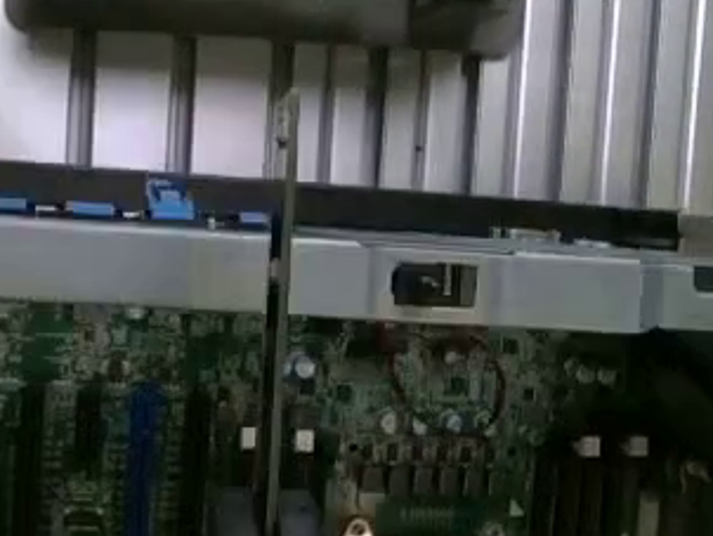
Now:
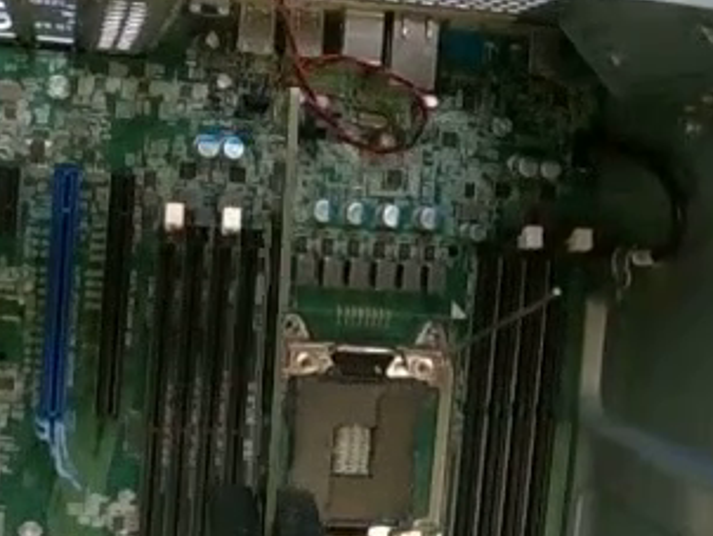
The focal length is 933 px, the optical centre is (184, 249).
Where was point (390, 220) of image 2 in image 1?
[453, 426]
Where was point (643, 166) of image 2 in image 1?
[700, 385]
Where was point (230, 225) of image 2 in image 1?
[303, 445]
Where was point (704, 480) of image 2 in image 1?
out of view
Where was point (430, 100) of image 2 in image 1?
hidden
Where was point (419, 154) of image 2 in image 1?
[480, 360]
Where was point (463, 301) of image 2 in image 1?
[521, 498]
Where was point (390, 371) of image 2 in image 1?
out of view
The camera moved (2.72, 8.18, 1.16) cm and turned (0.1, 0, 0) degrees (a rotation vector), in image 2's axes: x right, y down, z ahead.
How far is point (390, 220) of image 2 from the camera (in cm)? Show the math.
In image 1: (453, 426)
Lens distortion: small
Corrected for the turn = (453, 426) rotated by (-0.1, 0, 0) degrees = (453, 428)
Disparity in y = 428 - 220 = 208 px
Pixels from centre = 428 - 249 = 179 px
Depth = (focal length * move down - pixels from centre * move ahead) / disparity = (933 * 8.18 - 179 * 1.16) / 208 = (7631.94 - 207.64) / 208 = 7424.3 / 208 = 35.7 cm
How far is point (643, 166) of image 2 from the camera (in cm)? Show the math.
In image 1: (700, 385)
Lens distortion: small
Corrected for the turn = (700, 385) rotated by (-0.1, 0, 0) degrees = (700, 387)
Disparity in y = 387 - 166 = 221 px
Pixels from centre = 387 - 249 = 138 px
Depth = (focal length * move down - pixels from centre * move ahead) / disparity = (933 * 8.18 - 138 * 1.16) / 221 = (7631.94 - 160.08) / 221 = 7471.86 / 221 = 33.8 cm
